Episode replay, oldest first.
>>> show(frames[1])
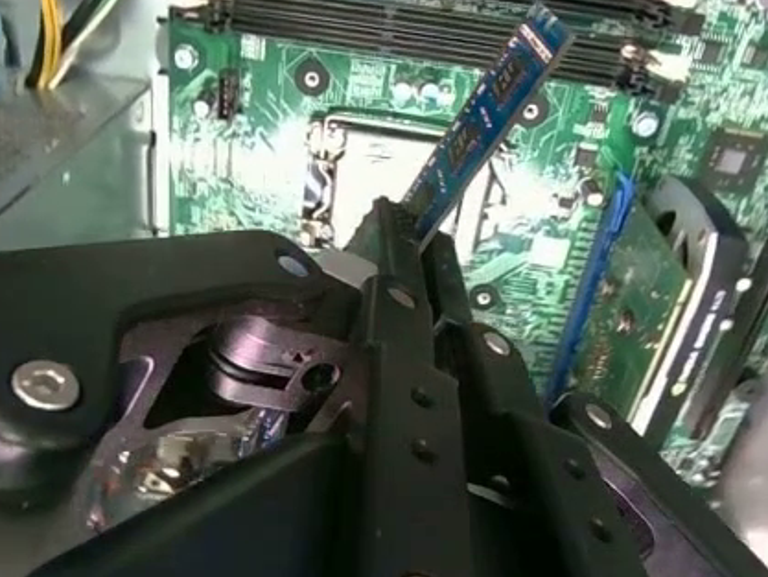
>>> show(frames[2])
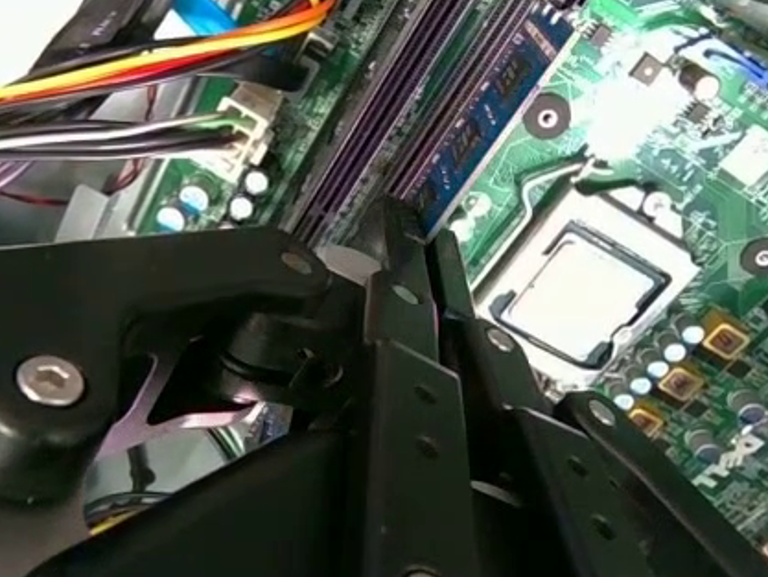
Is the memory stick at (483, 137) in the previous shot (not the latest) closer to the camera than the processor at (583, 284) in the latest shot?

yes

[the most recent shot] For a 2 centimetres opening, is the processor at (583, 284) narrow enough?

no

